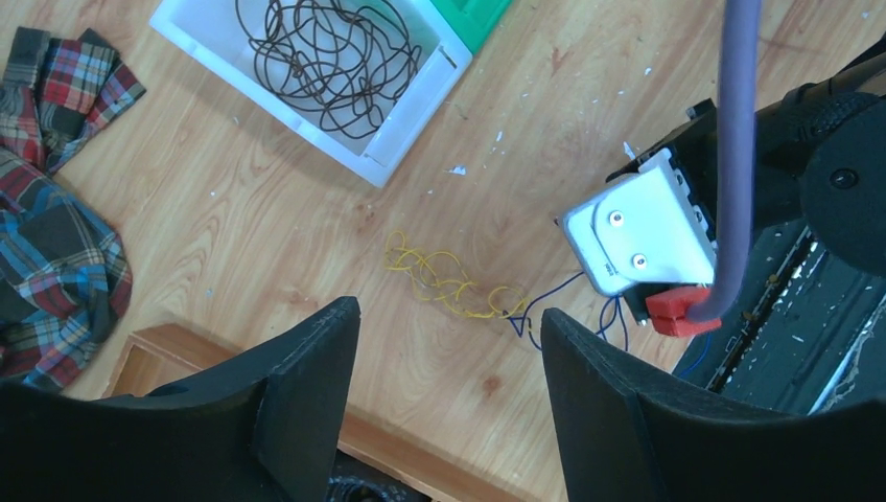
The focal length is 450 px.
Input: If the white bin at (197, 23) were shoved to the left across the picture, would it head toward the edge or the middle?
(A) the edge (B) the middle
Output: A
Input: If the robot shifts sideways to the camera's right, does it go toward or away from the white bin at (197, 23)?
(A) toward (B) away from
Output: B
